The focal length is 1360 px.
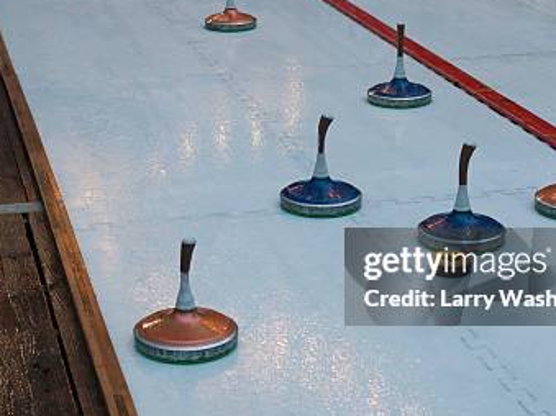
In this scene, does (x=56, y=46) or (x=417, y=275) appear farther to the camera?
(x=56, y=46)

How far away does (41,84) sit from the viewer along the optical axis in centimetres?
875

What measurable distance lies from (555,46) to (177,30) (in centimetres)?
275

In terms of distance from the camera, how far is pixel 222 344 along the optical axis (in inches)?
200

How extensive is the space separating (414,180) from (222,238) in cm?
119

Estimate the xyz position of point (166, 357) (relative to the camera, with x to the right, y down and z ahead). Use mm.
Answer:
(-415, 558, 5064)

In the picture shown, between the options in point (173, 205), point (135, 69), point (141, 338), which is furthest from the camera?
point (135, 69)

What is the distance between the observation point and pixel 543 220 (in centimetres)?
631

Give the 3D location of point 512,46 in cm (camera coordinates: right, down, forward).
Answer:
(164, -113, 949)

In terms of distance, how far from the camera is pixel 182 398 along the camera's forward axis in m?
4.82

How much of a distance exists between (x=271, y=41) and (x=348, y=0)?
148cm

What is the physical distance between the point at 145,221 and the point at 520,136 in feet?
7.70

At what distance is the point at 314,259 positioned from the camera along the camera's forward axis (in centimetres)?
594

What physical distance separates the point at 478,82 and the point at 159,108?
2.05m

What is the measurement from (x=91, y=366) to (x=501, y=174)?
2.78 meters

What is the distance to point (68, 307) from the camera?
548 cm

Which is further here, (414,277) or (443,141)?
(443,141)

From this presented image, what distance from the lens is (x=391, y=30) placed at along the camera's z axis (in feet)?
32.7

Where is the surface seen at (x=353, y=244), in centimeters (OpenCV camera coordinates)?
(34, 16, 609)

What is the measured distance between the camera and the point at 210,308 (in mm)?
5472

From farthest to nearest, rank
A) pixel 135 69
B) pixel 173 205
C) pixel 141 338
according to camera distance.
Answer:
pixel 135 69, pixel 173 205, pixel 141 338

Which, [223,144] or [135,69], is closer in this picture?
[223,144]

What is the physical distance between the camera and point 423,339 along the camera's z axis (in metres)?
5.23
